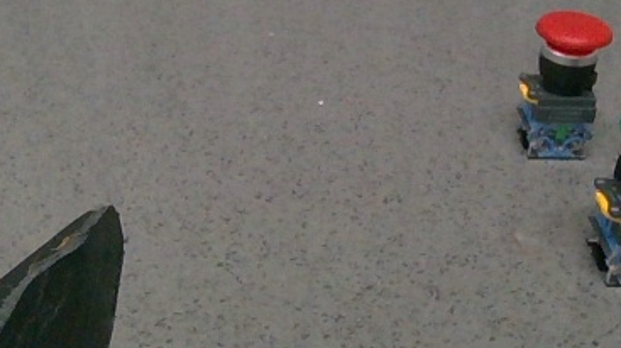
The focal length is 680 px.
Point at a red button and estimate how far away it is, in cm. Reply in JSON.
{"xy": [571, 32], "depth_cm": 34.3}
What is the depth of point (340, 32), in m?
0.519
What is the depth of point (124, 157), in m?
0.375
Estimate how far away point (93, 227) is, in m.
0.089
